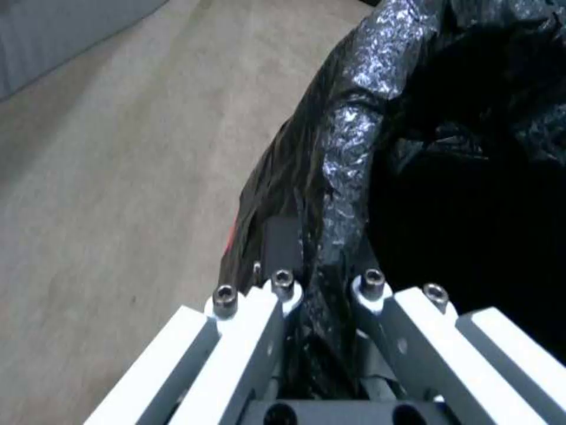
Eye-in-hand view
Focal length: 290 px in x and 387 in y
<question>is the spot at column 242, row 373 closer than 3 centimetres to the camera</question>
<answer>no</answer>
<question>Could you tell me how far apart the spot at column 433, row 357 and the spot at column 219, row 22 really are?</question>
<answer>about 114.5 centimetres</answer>
<question>Estimate the camera's range to the spot at column 219, row 22.</question>
<answer>about 104.3 centimetres</answer>
<question>What's the front-to-back distance from the spot at column 433, row 357 to the spot at column 470, row 36, relative to the camera?</question>
<answer>about 6.0 centimetres</answer>
<question>depth of the spot at column 308, row 30</question>
<answer>about 122.8 centimetres</answer>
<question>Length of the straight line joining the spot at column 470, row 36 and the spot at column 242, row 373?</question>
<answer>about 14.1 centimetres</answer>
